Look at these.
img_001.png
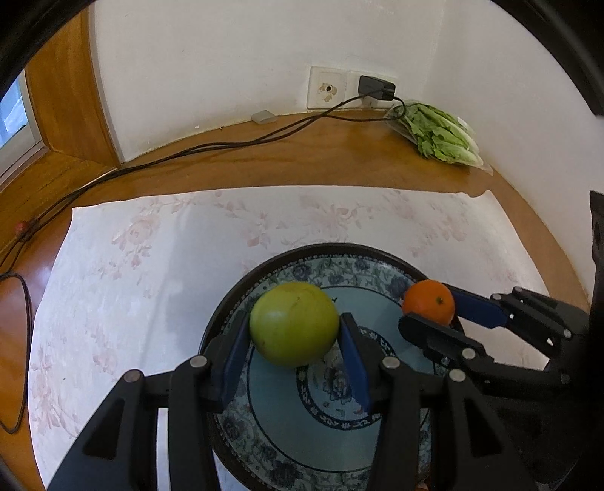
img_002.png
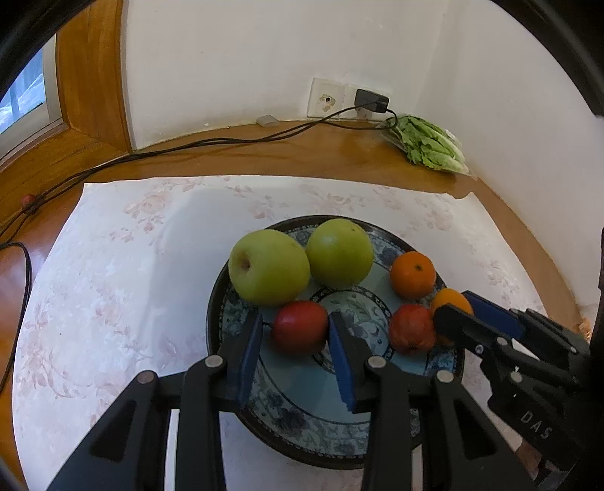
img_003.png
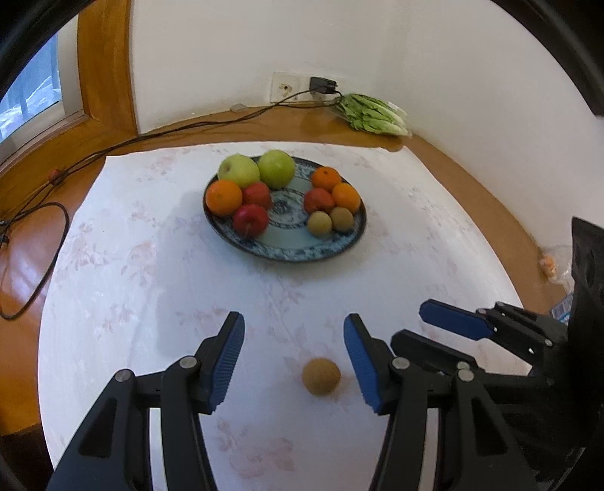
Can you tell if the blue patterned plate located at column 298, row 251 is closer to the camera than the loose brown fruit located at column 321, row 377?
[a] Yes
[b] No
[b]
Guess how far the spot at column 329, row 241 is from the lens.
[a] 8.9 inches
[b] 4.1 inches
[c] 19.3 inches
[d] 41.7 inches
[a]
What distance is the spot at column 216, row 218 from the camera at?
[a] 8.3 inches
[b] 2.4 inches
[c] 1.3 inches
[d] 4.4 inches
[a]
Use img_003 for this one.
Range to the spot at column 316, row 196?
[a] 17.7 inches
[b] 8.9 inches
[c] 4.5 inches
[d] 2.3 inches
[b]
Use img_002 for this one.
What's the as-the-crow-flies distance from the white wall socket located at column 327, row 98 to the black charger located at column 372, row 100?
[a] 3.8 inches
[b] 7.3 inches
[a]
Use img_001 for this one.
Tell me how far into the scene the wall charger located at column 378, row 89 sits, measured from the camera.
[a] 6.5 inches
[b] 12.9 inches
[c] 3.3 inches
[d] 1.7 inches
[b]
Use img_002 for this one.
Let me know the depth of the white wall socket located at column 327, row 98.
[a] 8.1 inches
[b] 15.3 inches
[b]
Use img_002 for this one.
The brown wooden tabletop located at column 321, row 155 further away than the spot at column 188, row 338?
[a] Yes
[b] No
[a]
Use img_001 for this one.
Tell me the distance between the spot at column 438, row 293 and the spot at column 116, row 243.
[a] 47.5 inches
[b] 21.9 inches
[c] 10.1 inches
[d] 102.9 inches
[c]
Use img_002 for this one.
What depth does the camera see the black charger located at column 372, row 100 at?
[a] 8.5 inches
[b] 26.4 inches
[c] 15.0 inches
[c]
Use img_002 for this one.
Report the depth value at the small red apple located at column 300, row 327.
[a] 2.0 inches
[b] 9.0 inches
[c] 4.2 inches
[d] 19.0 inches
[c]
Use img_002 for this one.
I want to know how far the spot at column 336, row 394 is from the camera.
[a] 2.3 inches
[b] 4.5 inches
[b]
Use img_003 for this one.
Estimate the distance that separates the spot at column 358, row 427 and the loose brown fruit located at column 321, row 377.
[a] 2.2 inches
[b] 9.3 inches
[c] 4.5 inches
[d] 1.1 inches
[a]
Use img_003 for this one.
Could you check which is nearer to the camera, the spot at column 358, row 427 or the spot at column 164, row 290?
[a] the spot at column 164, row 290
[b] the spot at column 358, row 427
[b]
